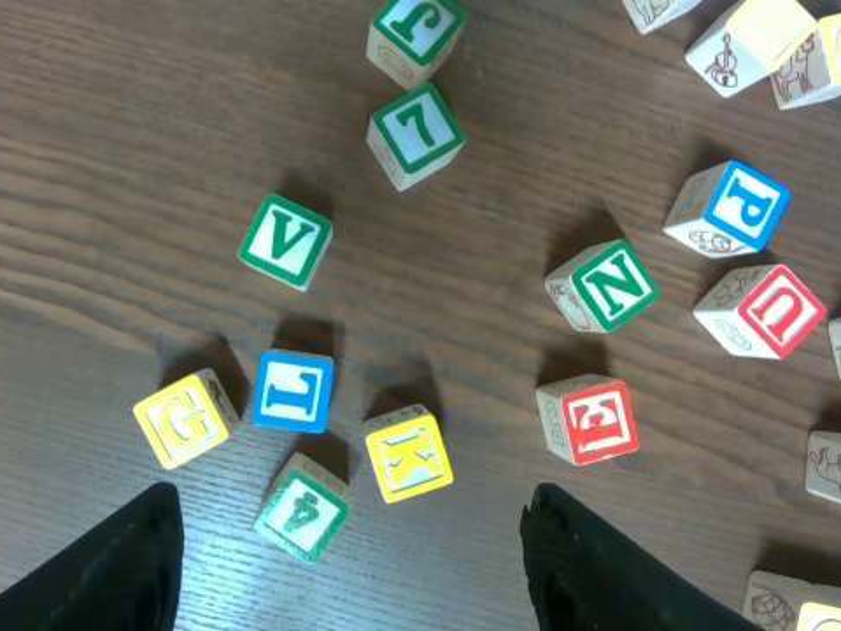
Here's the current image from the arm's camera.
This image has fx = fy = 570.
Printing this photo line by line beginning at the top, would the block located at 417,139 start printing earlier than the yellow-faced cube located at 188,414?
yes
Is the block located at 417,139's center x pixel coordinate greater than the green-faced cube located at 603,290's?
no
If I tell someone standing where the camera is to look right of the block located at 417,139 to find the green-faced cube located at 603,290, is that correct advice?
yes
